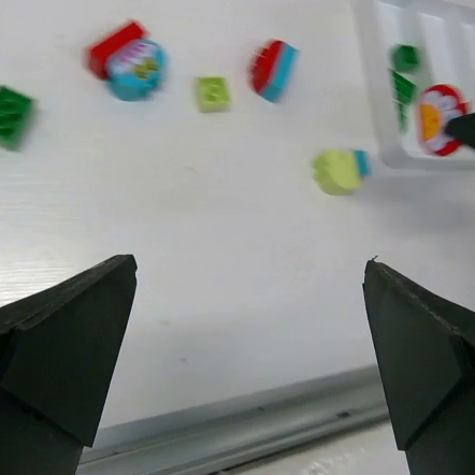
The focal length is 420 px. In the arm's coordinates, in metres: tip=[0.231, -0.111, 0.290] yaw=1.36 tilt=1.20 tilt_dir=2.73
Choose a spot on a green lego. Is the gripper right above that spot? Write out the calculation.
Green lego: pixel (2, 120)
Spot straight below the gripper: (124, 309)
Error right in the picture ≈ -0.121 m
Error up in the picture ≈ 0.157 m
Picture right, in the arm's axes = (cos(yaw), sin(yaw)) = (cos(1.36), sin(1.36)) = (0.209, 0.978)
Picture up, in the arm's axes = (-sin(yaw), cos(yaw)) = (-0.978, 0.209)
Move = error right * picture right + error up * picture up = -0.121 * (0.209, 0.978) + 0.157 * (-0.978, 0.209) = (-0.179, -0.086) m
New position = tip + move = (0.231, -0.111) + (-0.179, -0.086) = (0.052, -0.197) m
Length of the move = sqrt((-0.179)^2 + (-0.086)^2) = 0.199 m
Lined up (within 0.02 m)? 0.199 >= 0.02, so no
